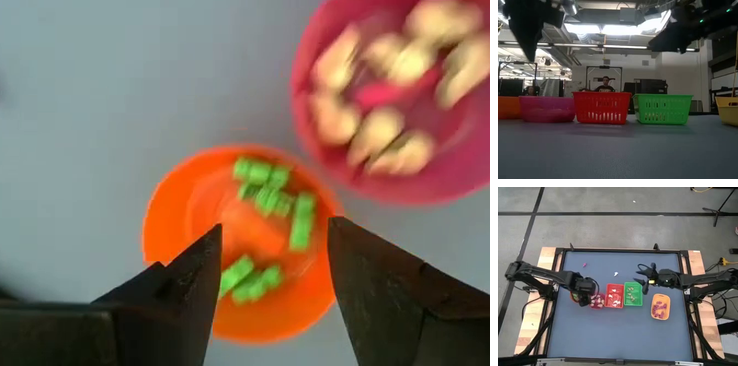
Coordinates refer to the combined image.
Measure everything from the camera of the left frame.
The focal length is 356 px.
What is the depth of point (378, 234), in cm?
23.5
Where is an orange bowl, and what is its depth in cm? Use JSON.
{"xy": [241, 240], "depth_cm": 24.7}
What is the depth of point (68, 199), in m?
0.277
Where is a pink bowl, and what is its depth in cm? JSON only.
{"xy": [422, 82], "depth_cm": 20.3}
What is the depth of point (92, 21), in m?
0.248
